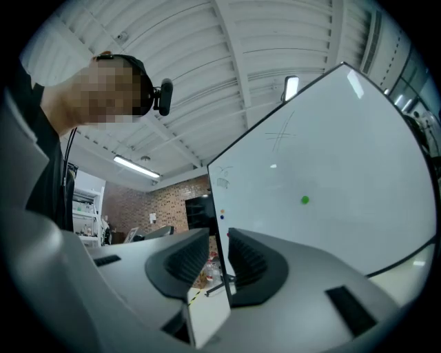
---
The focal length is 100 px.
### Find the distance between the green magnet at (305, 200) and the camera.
About 0.4 m.

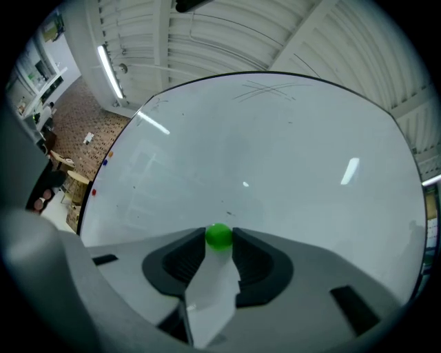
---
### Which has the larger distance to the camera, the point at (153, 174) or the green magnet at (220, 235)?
I think the point at (153, 174).

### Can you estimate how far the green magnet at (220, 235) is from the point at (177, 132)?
0.2 m or so.

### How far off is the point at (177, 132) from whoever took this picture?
I'd say 0.2 m.

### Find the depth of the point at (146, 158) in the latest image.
Roughly 0.2 m.

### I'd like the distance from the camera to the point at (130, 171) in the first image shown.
Somewhere near 2.8 m.

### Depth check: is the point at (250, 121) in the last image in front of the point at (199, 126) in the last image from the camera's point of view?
yes

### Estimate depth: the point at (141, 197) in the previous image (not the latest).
Depth: 3.6 m.

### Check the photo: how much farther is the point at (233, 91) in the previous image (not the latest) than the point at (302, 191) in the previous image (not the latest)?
Close to 1.0 m.

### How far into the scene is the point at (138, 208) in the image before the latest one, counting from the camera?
About 3.5 m from the camera.

